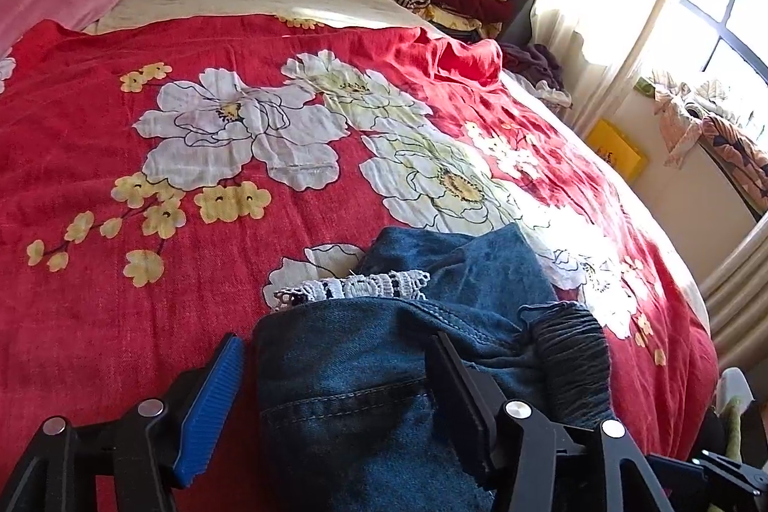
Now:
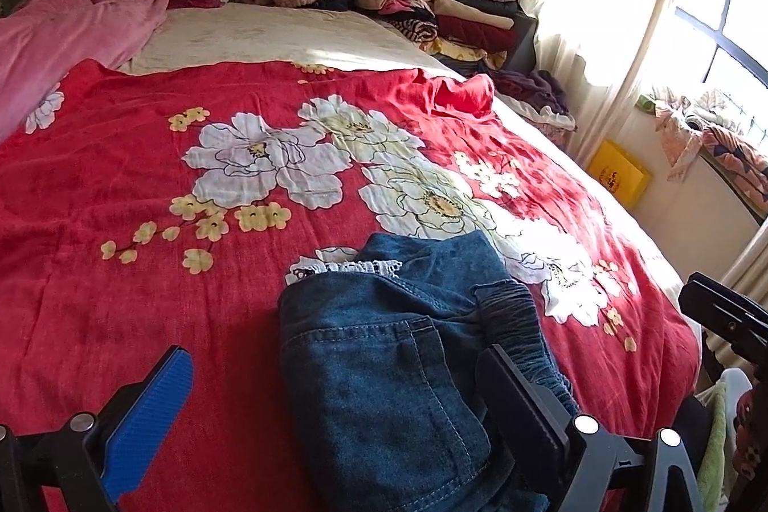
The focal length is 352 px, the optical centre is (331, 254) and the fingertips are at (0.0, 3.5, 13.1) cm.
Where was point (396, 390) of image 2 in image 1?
[432, 477]
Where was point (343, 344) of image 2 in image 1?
[355, 419]
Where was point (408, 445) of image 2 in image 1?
out of view
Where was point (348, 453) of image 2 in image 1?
out of view
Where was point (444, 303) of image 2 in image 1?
[485, 333]
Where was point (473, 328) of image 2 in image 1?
[530, 375]
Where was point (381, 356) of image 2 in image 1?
[410, 431]
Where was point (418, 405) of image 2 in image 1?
[461, 495]
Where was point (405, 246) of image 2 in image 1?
[426, 244]
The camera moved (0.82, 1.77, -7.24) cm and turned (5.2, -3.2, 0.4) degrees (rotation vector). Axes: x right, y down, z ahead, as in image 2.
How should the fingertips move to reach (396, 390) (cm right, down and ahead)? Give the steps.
Same point in image 1: (432, 477)
Lens distortion: too large to triangulate
Depth by eye ≈ 16.0 cm
Right of the camera ≈ 3.2 cm
Down from the camera ≈ 6.6 cm
From the fingertips = (right, down, depth) - fingertips = (3.2, 6.6, 16.0) - (0.0, 3.5, 13.1) = (3.2, 3.1, 2.9) cm
Would the fingertips close on that exact spot? no
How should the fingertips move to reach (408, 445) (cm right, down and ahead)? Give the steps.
Same point in image 1: out of view, so can't triangulate
Depth by eye ≈ 14.2 cm
Right of the camera ≈ 3.5 cm
Down from the camera ≈ 8.8 cm
From the fingertips = (right, down, depth) - fingertips = (3.5, 8.8, 14.2) - (0.0, 3.5, 13.1) = (3.5, 5.3, 1.1) cm
Would the fingertips close on that exact spot? no
